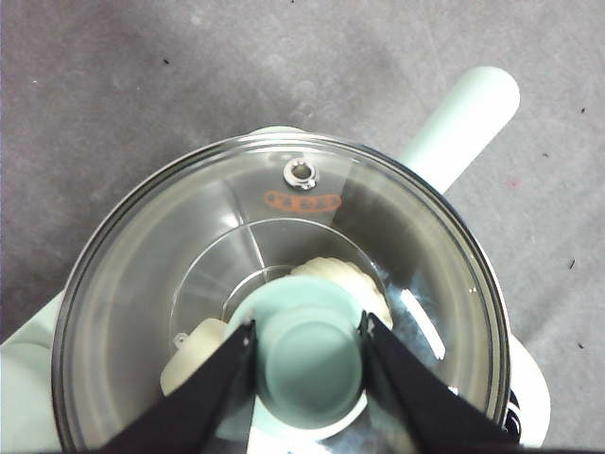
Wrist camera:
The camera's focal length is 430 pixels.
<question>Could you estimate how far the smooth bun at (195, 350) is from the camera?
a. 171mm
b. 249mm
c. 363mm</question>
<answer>a</answer>
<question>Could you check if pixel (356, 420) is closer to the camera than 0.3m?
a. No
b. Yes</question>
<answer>b</answer>
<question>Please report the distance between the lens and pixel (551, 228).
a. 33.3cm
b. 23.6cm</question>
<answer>a</answer>
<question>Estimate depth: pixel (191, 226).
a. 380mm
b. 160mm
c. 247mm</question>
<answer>b</answer>
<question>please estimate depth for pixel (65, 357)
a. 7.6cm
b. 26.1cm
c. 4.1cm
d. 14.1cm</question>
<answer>d</answer>
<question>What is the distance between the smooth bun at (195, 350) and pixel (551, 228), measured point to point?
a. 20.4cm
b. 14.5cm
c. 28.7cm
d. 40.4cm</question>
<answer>c</answer>
